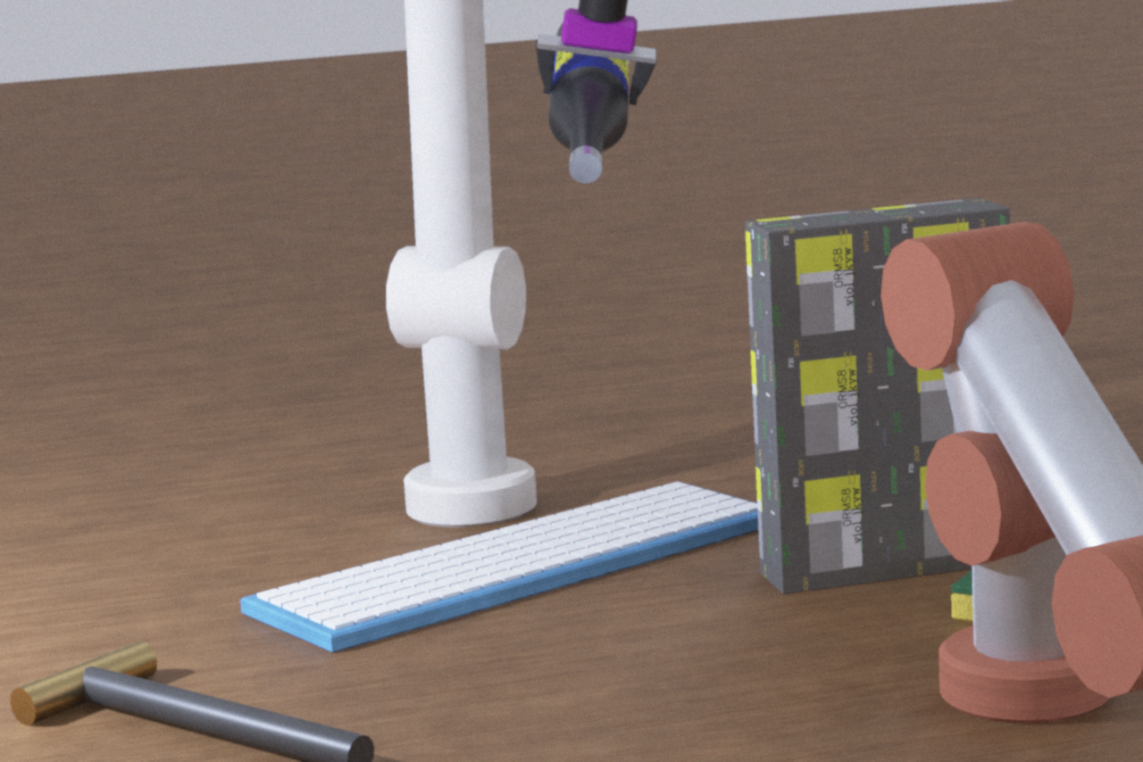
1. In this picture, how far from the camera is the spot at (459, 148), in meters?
2.09
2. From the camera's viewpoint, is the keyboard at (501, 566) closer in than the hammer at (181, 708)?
no
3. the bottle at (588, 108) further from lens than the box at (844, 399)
yes
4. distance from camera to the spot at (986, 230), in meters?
1.65
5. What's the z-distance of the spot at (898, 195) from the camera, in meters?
3.67
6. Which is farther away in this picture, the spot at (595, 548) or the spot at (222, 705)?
spot at (595, 548)
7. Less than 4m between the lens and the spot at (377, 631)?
yes
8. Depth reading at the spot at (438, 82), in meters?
2.08
